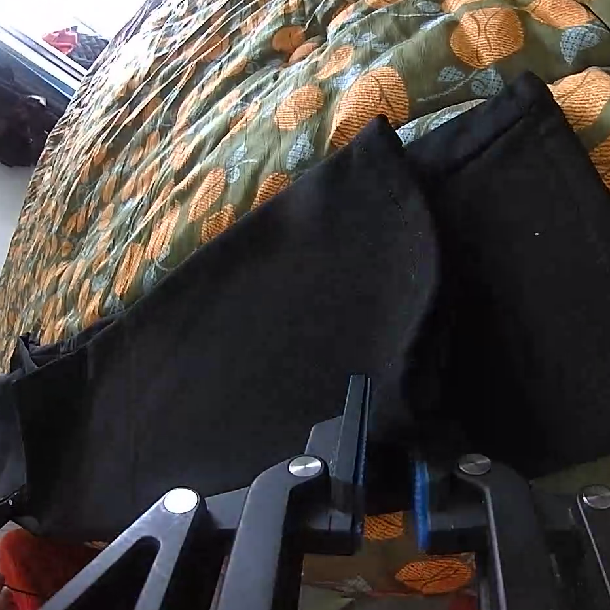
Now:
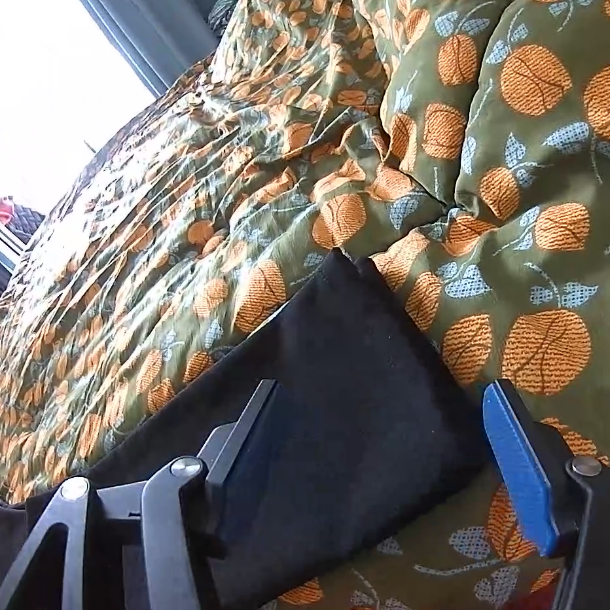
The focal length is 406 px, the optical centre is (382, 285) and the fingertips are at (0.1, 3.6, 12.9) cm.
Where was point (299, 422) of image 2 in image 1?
[419, 283]
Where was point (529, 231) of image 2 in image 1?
out of view
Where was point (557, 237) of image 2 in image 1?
out of view
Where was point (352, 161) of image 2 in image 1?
out of view
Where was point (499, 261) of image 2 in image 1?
out of view
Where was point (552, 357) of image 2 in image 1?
out of view
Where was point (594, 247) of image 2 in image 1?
out of view
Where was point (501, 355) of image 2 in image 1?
out of view
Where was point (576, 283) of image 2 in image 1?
out of view
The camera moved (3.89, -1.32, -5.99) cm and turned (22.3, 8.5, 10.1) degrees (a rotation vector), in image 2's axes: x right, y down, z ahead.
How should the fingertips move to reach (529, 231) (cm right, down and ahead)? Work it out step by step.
In image 1: out of view, so can't triangulate
Depth ~ 18.5 cm
Right of the camera ~ 7.1 cm
Down from the camera ~ -2.6 cm
From the fingertips = (right, down, depth) - fingertips = (7.1, -2.6, 18.5) - (0.1, 3.6, 12.9) = (7.0, -6.2, 5.6) cm
Between the fingers? no
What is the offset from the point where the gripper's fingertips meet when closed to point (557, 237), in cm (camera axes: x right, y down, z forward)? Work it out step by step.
In image 1: out of view, so can't triangulate
Depth ~ 16.5 cm
Right of the camera ~ 7.7 cm
Down from the camera ~ -2.1 cm
From the fingertips = (right, down, depth) - fingertips = (7.7, -2.1, 16.5) - (0.1, 3.6, 12.9) = (7.6, -5.7, 3.6) cm
Between the fingers? no
